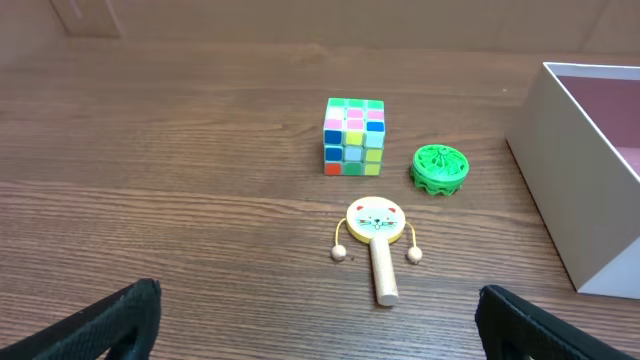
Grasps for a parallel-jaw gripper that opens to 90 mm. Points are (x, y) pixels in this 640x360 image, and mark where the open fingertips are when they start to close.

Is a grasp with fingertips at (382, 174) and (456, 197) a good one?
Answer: No

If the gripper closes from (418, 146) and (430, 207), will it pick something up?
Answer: Yes

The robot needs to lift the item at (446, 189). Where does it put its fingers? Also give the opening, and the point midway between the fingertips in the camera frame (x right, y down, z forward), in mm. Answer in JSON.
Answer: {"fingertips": [[401, 164], [474, 185]], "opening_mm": 73, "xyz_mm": [115, -6, 325]}

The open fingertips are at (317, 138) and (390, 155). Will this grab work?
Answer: Yes

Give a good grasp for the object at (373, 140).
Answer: [[315, 137], [391, 141]]

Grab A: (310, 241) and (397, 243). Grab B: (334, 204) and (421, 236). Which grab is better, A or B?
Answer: B

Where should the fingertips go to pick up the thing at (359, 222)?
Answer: [[329, 223], [413, 228]]

